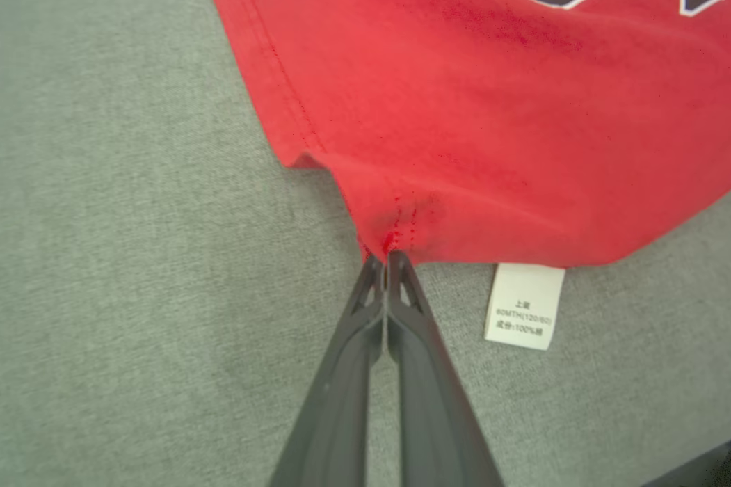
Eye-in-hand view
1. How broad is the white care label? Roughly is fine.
3 centimeters wide.
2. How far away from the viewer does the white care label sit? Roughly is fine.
It's 12 centimeters away.
